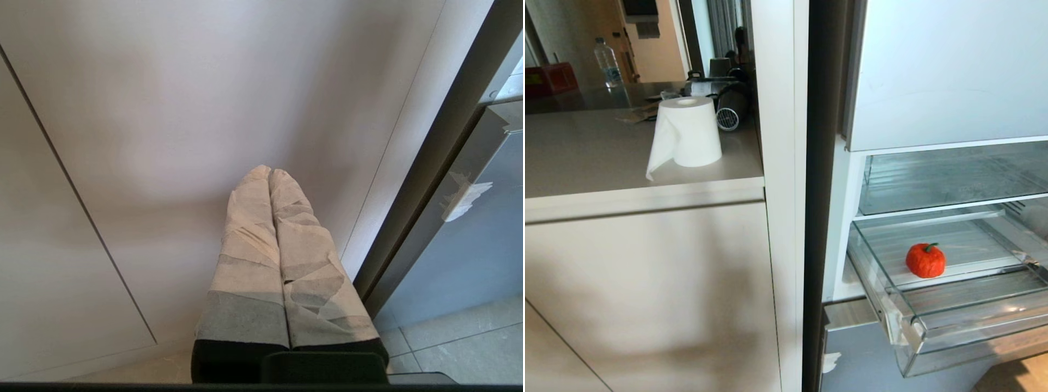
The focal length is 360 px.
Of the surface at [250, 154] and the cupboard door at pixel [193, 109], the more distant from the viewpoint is the surface at [250, 154].
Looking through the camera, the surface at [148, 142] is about 427 millimetres away.
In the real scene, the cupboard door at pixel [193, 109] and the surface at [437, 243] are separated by 527 millimetres, point to point.
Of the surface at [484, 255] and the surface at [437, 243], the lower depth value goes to the surface at [437, 243].
